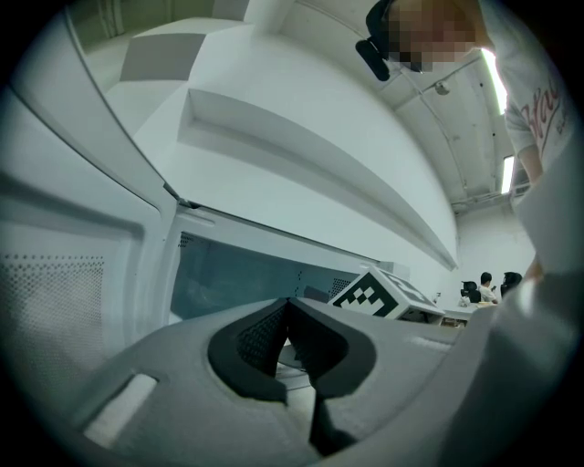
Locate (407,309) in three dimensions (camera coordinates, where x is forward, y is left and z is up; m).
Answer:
(0.069, -0.080, -0.054)

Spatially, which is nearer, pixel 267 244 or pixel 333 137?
pixel 267 244

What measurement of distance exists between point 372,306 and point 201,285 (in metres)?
0.395

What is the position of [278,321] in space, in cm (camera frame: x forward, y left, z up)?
(9.1, 0.8, -6.8)

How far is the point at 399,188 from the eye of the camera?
708mm

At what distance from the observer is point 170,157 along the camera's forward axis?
39.2 cm

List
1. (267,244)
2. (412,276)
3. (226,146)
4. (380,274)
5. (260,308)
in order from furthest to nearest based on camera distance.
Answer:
(412,276)
(226,146)
(267,244)
(380,274)
(260,308)

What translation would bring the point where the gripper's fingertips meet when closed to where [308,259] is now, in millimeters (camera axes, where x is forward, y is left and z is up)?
(72, -17, 14)

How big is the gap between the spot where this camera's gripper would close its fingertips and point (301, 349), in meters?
0.045

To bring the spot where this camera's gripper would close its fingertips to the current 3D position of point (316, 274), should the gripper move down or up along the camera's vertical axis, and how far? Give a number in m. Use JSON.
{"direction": "down", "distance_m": 0.062}

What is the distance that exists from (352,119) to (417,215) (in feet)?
2.773

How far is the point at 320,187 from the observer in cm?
65.3

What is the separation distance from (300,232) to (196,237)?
0.462 meters

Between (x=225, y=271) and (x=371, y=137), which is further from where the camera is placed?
(x=371, y=137)

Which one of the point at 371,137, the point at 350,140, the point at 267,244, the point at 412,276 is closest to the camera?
the point at 267,244

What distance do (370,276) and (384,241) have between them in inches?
35.26

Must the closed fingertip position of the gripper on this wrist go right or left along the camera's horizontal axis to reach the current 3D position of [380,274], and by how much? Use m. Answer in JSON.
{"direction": "right", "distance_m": 0.076}

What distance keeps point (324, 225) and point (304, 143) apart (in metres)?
0.383

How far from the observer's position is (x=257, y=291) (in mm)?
390

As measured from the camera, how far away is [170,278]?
118 millimetres

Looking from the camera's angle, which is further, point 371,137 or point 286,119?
point 371,137

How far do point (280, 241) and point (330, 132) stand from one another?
1.973ft

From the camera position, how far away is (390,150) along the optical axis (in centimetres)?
76.7

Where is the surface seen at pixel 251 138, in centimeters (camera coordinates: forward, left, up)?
(54.2, 17.5, 42.1)

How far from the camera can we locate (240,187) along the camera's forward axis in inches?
19.57

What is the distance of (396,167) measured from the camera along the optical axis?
75.3 cm

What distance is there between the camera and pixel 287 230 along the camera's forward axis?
21.62 inches
